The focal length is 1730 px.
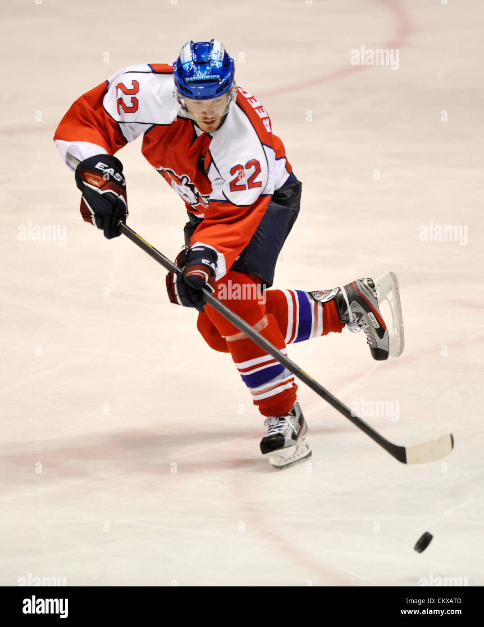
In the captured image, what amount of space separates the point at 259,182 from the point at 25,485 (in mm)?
1096

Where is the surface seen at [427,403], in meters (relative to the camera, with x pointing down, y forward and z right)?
(0.31, 5.97, 0.64)

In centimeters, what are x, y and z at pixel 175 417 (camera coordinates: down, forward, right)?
(35, 587, -22)

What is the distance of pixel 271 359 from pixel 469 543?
1.10 metres

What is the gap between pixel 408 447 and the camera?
4.82 meters

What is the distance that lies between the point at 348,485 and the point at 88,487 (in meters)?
0.74

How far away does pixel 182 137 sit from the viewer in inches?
196

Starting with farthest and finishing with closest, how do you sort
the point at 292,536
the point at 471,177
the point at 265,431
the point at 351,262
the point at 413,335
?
1. the point at 471,177
2. the point at 351,262
3. the point at 413,335
4. the point at 265,431
5. the point at 292,536

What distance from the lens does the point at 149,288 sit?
7.85 metres

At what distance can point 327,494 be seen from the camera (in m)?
4.81

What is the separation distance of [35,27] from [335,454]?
9617mm

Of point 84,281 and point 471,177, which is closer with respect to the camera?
point 84,281

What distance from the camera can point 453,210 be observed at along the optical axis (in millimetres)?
9414

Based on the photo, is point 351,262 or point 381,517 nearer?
point 381,517

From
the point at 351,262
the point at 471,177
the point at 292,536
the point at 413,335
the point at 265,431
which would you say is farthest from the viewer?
the point at 471,177

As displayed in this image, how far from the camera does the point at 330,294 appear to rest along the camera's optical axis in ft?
19.1

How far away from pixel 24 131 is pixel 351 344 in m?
4.80

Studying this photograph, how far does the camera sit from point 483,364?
6535mm

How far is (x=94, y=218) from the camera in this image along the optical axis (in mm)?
4898

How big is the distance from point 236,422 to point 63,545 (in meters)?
1.65

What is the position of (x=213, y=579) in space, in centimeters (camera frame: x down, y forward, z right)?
(60, 391, -6)

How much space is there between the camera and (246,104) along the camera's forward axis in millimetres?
4902

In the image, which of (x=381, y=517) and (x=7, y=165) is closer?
(x=381, y=517)
